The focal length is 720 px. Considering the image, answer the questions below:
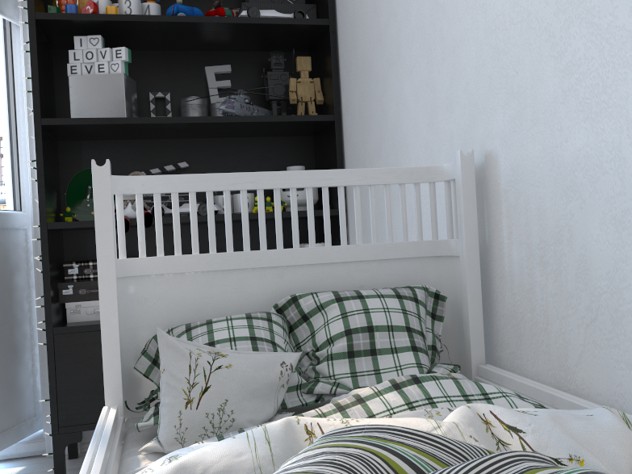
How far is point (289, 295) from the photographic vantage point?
50.1 inches

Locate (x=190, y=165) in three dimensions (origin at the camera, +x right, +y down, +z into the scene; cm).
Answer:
(-44, -25, 252)

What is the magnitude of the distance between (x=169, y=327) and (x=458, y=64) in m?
0.74

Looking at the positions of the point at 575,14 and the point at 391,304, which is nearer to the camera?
the point at 575,14

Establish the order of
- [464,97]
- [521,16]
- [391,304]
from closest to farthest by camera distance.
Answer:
[521,16], [391,304], [464,97]

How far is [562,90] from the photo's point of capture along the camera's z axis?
40.7 inches

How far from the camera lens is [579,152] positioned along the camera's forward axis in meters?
1.00

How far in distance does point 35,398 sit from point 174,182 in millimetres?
1569

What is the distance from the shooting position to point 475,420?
62cm

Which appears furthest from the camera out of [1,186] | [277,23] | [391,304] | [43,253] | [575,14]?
[1,186]

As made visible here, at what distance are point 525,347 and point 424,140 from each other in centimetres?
58

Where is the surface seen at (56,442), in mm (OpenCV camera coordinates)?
(-748, 593, 2103)

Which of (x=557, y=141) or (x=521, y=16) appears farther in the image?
(x=521, y=16)

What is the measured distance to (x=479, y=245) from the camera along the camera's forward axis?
135 centimetres

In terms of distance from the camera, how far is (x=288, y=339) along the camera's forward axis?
4.04 feet

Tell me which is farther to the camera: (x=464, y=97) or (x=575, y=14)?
(x=464, y=97)

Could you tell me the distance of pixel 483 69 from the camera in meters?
1.28

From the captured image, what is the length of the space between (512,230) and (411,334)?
25 cm

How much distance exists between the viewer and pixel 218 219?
86.8 inches

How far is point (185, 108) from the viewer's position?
241 centimetres

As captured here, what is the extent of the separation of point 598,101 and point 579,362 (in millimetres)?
376

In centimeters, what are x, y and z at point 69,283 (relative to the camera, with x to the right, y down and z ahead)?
(-75, 14, 221)

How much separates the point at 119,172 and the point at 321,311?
57.0 inches
